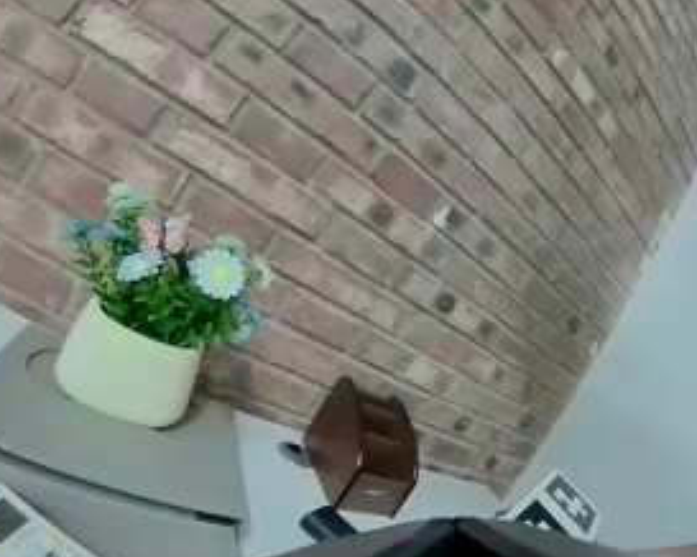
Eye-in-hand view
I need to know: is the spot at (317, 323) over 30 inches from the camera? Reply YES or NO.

NO.

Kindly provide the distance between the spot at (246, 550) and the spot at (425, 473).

17.8 inches.

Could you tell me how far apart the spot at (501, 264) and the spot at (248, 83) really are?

18.4 inches.

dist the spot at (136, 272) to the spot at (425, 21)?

19.3 inches.

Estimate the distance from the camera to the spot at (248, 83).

18.6 inches.

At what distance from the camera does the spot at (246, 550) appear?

11.8 inches.

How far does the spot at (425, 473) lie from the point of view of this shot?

26.0 inches.

